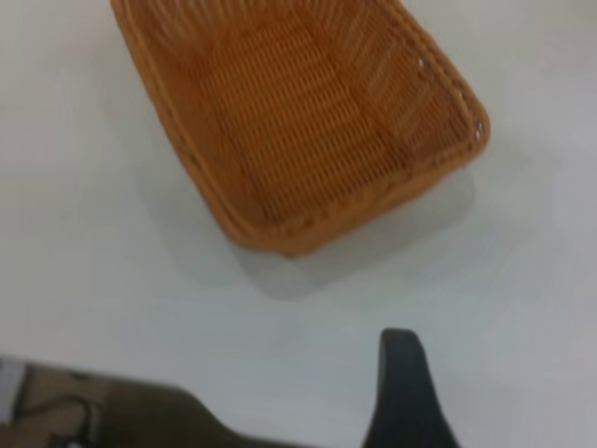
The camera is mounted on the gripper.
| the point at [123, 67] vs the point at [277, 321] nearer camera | The point at [277, 321] |
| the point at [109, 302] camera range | 45cm |
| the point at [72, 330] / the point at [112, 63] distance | 25cm |
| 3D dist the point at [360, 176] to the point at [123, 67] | 25cm |
